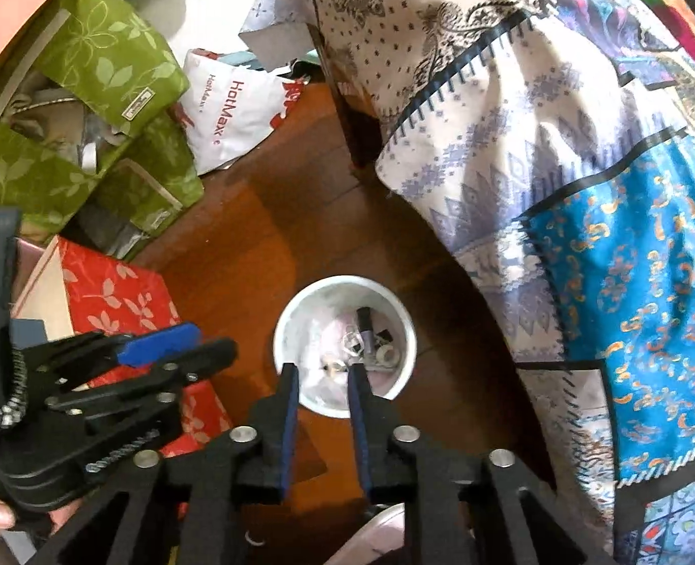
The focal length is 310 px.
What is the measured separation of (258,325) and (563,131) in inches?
23.65

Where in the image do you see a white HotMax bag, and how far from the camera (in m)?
[231,108], 0.608 m

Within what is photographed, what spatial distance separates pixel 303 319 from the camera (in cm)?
46.0

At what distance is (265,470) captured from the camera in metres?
0.064

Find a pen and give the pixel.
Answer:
[366,335]

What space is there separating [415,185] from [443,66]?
97mm

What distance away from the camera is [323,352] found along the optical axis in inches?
21.68

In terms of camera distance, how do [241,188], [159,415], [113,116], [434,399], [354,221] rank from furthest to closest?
[241,188] → [354,221] → [434,399] → [113,116] → [159,415]

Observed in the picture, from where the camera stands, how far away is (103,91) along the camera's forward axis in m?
0.287

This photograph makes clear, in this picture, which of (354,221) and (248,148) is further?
(248,148)

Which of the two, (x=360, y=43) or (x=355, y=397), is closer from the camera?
(x=355, y=397)

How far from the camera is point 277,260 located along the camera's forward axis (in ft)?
2.115

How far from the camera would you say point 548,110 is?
0.148 metres

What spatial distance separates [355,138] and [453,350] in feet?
1.419

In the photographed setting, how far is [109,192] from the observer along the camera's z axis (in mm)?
519

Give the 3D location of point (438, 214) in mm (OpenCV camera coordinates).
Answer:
(73, -55, 241)

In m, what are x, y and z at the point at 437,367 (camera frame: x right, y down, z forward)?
(0.166, 0.152, 0.544)

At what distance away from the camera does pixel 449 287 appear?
575 millimetres

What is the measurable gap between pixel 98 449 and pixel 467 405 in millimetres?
569
